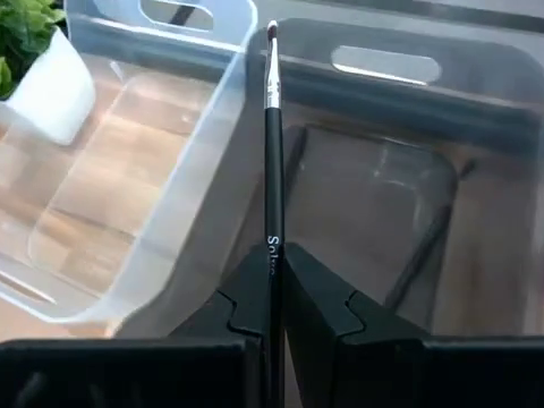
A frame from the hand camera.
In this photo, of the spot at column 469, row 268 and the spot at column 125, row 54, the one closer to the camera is the spot at column 469, row 268.
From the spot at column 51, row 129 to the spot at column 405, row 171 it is 0.249 metres.
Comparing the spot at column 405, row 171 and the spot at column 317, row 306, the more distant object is the spot at column 405, row 171.
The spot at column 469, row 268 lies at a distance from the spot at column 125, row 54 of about 0.282 metres.
